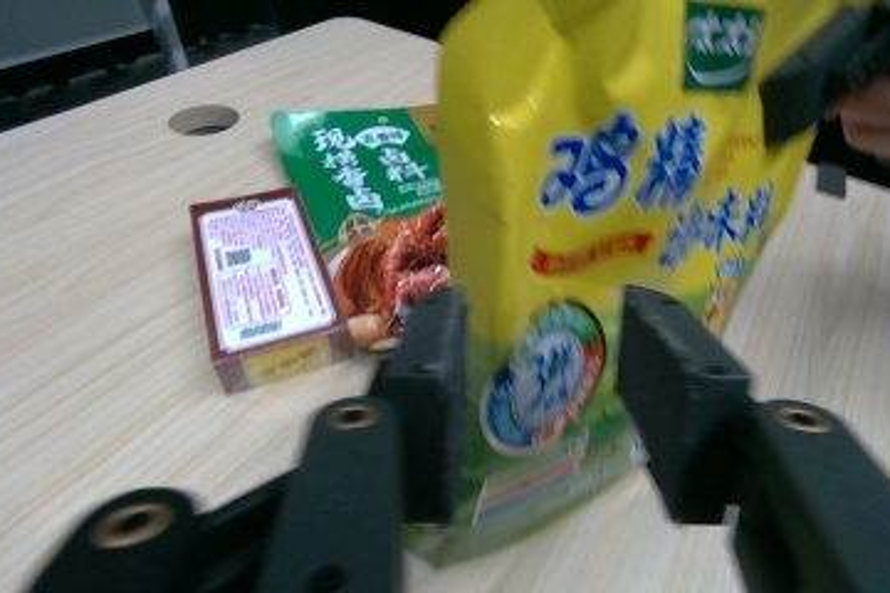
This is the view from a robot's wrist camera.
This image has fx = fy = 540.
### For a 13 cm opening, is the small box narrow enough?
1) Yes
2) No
1)

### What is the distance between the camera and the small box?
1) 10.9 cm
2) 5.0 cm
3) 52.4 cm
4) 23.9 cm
4)

